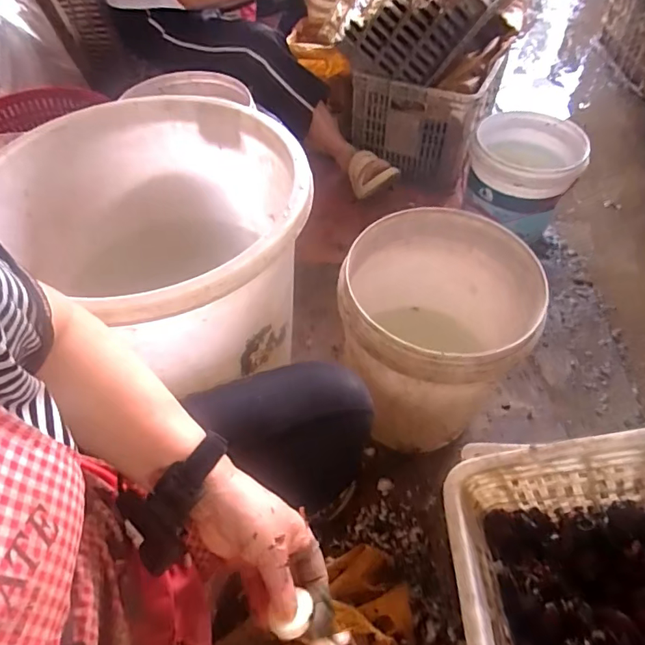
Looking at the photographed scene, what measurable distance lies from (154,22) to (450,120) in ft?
2.704

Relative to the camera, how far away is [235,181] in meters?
0.876

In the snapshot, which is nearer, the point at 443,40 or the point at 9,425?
the point at 9,425

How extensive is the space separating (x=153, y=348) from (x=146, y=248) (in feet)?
1.295

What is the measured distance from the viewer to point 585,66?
202.3cm

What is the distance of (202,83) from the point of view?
1.072 meters

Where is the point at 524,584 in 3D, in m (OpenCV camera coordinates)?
(0.220, 0.286, 0.531)

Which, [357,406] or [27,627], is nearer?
[27,627]

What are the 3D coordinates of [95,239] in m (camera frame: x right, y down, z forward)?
(-0.427, -0.156, 0.919)

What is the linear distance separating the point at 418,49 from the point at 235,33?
0.435m

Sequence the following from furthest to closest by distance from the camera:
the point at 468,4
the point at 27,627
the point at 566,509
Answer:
the point at 468,4 → the point at 566,509 → the point at 27,627

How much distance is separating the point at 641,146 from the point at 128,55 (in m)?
1.682

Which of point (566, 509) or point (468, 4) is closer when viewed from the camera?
point (566, 509)

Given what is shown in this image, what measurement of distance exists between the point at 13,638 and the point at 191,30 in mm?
1403

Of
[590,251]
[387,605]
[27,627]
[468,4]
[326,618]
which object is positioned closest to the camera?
[27,627]

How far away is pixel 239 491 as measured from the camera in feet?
1.271

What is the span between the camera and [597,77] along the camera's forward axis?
6.231ft

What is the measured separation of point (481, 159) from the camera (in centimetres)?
114.9

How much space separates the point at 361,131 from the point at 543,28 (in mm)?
1466

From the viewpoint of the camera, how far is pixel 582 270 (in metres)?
1.285

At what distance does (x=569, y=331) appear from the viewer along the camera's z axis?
114.4 centimetres

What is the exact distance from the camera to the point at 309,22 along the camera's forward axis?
5.097ft

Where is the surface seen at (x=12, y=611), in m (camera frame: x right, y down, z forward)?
(-0.146, 0.136, 0.229)
